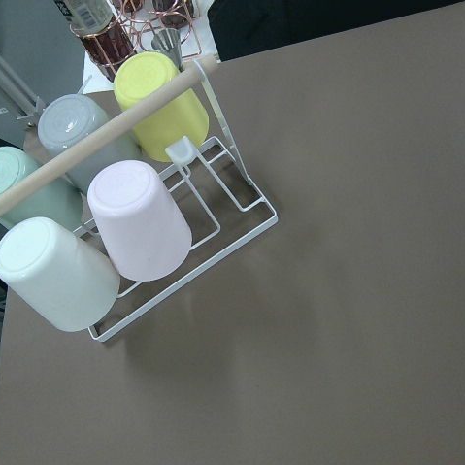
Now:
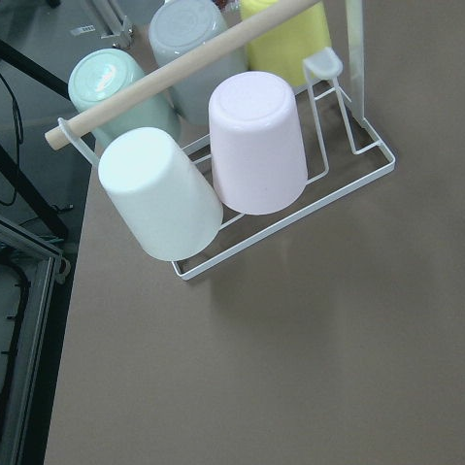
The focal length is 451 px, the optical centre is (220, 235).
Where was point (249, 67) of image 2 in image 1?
[138, 146]
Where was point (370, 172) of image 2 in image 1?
[256, 226]
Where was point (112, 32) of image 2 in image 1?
[26, 113]
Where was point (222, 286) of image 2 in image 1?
[136, 344]
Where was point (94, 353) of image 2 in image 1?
[22, 422]
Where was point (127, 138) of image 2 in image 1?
[16, 230]
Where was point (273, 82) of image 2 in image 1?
[141, 169]
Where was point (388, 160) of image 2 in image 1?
[272, 214]
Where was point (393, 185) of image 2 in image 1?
[279, 236]
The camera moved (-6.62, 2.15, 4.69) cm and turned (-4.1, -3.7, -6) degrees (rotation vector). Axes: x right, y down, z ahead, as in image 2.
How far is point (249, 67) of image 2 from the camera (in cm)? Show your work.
Match in image 1: (138, 146)
Lens distortion: small
With the camera's turn undone = (138, 146) rotated by (4.1, 3.7, 6) degrees = (178, 106)
Shift in x = 178 - 249 = -71 px
Pixels from centre = 178 - 220 = -42 px
Depth = (focal length · move right - pixels from centre · move ahead) / shift = (451 · (-6.62) - (-42) · 4.69) / (-71) = (-2985.62 - (-196.98)) / (-71) = -2788.64 / (-71) = 39.3 cm
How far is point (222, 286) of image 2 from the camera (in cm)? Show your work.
Match in image 1: (136, 344)
Lens distortion: small
With the camera's turn undone = (136, 344) rotated by (4.1, 3.7, 6) degrees = (158, 302)
Shift in x = 158 - 222 = -64 px
Pixels from centre = 158 - 220 = -62 px
Depth = (focal length · move right - pixels from centre · move ahead) / shift = (451 · (-6.62) - (-62) · 4.69) / (-64) = (-2985.62 - (-290.78)) / (-64) = -2694.84 / (-64) = 42.1 cm
